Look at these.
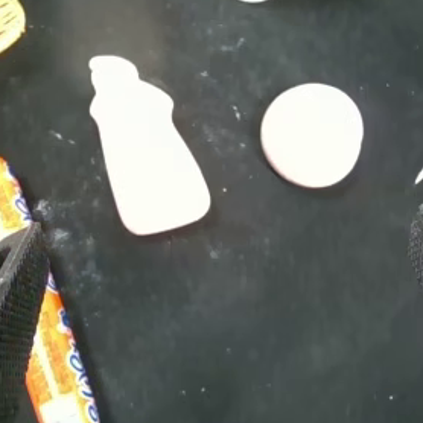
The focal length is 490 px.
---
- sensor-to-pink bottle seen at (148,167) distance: 28.7 centimeters
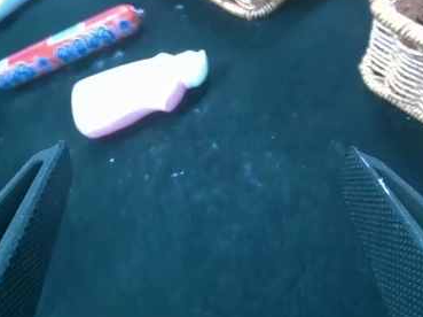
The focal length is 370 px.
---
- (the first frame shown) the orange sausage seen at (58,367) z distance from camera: 24.0 centimeters
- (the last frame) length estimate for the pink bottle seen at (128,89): 12.1 centimeters
